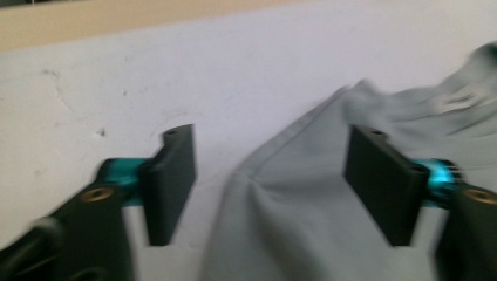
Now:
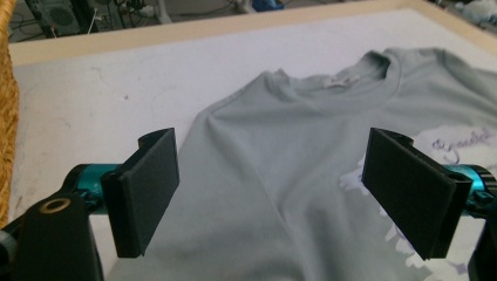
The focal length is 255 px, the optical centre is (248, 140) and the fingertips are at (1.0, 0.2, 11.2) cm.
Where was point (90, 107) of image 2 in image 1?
[38, 155]
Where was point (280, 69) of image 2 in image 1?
[364, 82]
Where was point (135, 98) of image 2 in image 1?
[118, 136]
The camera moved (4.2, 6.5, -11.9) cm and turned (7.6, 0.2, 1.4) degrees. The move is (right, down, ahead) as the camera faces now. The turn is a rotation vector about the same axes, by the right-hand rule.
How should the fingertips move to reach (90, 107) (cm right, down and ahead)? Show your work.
In image 1: (38, 155)
Lens distortion: small
Without the rotation = (38, 155) rotated by (-7.6, -0.2, -1.4) degrees = (34, 195)
Parallax in y = 195 - 107 = 88 px
Pixels from centre = 195 - 140 = 55 px
Depth = (focal length · move down - pixels from centre · move ahead) / parallax = (255 · 6.5 - 55 · (-11.9)) / 88 = (1657.5 - (-654.5)) / 88 = 2312 / 88 = 26.3 cm
Right of the camera ≈ -16.5 cm
Down from the camera ≈ -3.5 cm
Offset = (right, down, depth) - fingertips = (-16.5, -3.5, 26.3) - (1.0, 0.2, 11.2) = (-17.5, -3.7, 15.1) cm
Is that point where the fingertips would close? no
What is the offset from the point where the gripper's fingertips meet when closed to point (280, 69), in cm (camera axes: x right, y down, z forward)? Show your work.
In image 1: (364, 82)
Lens distortion: small
Without the rotation = (364, 82) rotated by (-7.6, -0.2, -1.4) degrees = (359, 114)
Parallax in x = 359 - 280 = 79 px
Pixels from centre = 359 - 248 = 111 px
Depth = (focal length · move right - pixels from centre · move ahead) / parallax = (255 · 4.2 - 111 · (-11.9)) / 79 = (1071 - (-1320.9)) / 79 = 2391.9 / 79 = 30.3 cm
Right of the camera = (x - centre x) · depth / focal length = (280 - 248) · 30.3 / 255 = 3.8 cm
Down from the camera = (y - centre y) · depth / focal length = (69 - 140) · 30.3 / 255 = -8.4 cm
Offset = (right, down, depth) - fingertips = (3.8, -8.4, 30.3) - (1.0, 0.2, 11.2) = (2.8, -8.6, 19.1) cm
Is that point where the fingertips would close? no
